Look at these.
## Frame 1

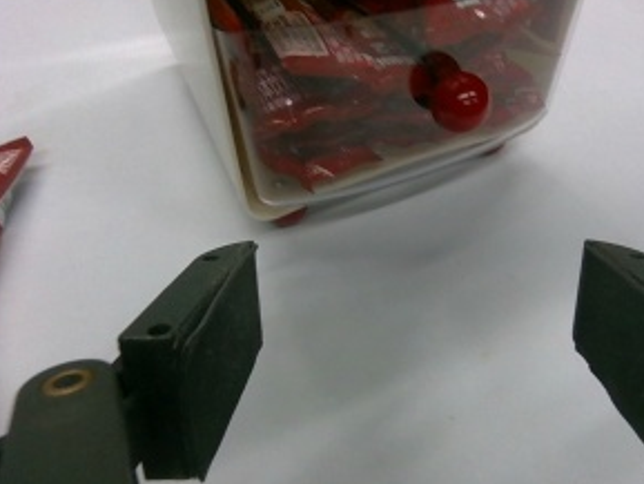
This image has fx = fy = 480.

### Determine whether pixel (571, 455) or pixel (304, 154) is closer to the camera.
pixel (571, 455)

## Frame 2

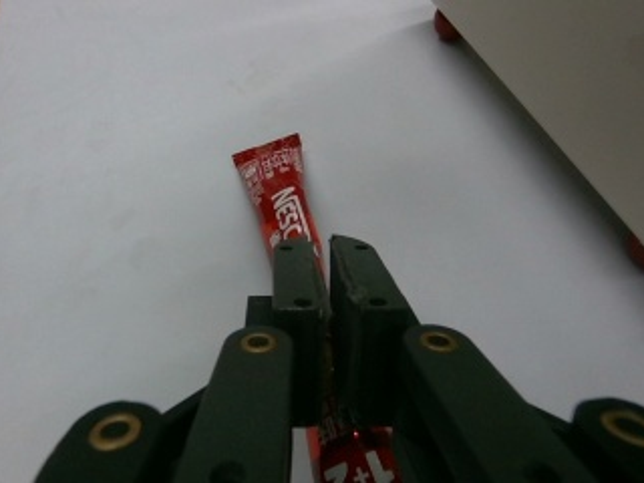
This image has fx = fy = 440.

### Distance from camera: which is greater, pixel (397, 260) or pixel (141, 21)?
pixel (141, 21)

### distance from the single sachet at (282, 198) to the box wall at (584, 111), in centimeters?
9.0 cm

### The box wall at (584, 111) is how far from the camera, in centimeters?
12.8 cm

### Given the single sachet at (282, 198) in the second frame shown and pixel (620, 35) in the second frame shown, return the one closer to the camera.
pixel (620, 35) in the second frame shown

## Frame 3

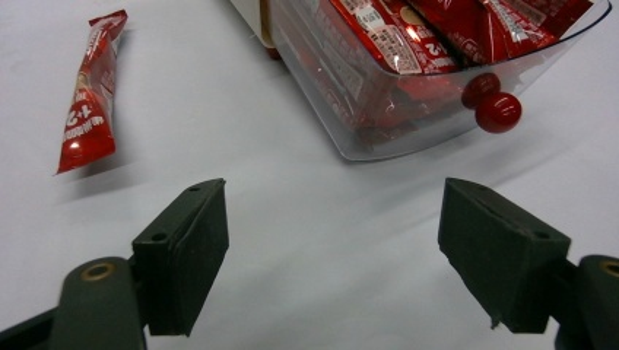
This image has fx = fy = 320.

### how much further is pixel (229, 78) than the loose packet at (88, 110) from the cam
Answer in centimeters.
5.2 cm

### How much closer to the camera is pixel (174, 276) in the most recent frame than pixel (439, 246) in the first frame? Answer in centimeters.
10.7 cm

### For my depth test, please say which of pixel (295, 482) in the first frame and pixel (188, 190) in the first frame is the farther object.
pixel (188, 190) in the first frame

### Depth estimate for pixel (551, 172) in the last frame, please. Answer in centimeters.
15.7 cm

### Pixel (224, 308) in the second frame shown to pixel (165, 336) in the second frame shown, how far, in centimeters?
2.0 cm

